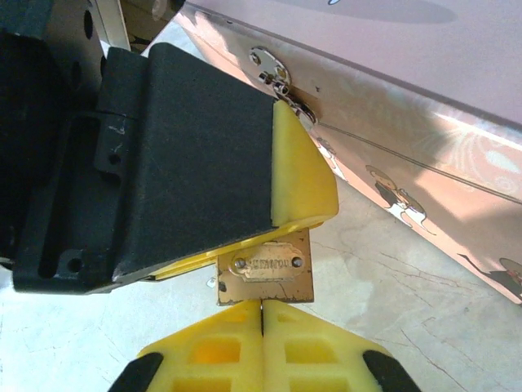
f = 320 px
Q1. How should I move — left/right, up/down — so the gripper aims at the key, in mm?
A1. Shift 0 millimeters left and 8 millimeters up.

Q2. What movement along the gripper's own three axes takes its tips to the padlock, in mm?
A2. It needs 1 millimeter right, 12 millimeters up and 4 millimeters forward.

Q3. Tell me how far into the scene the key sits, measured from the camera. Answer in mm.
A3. 86 millimeters, roughly.

